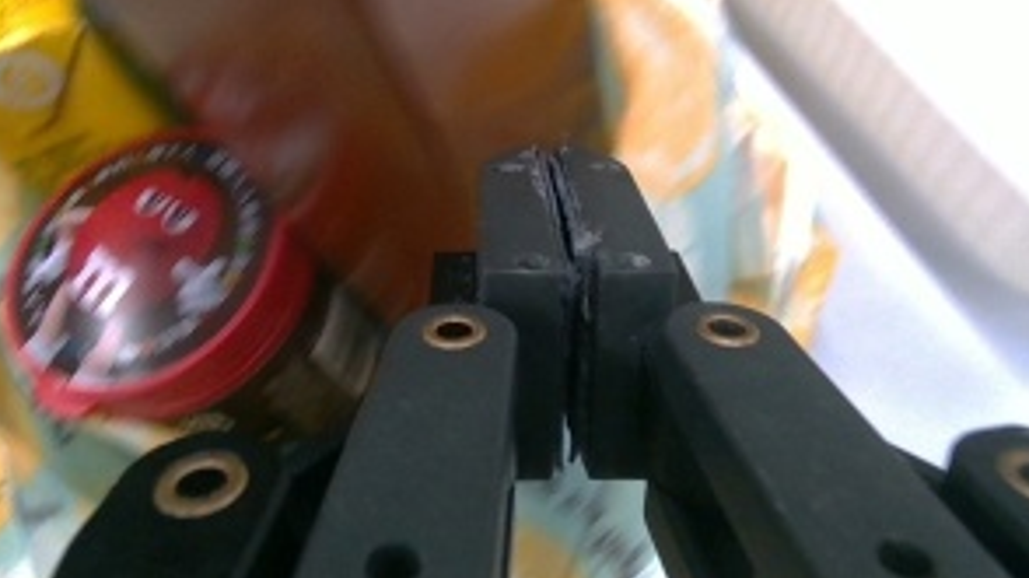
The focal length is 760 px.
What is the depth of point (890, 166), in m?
0.224
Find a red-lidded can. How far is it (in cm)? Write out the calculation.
Location: (180, 320)
Edges: (71, 416), (289, 229)
Size in the image = sqrt((289 - 71)^2 + (416 - 229)^2) = 287 px
Actual size ≈ 5.5 cm
Depth = focal length * actual size / size in the image = 760 * 5.5 / 287 = 14.6 cm
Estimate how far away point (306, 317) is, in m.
0.169
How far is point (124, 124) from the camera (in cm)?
18.0
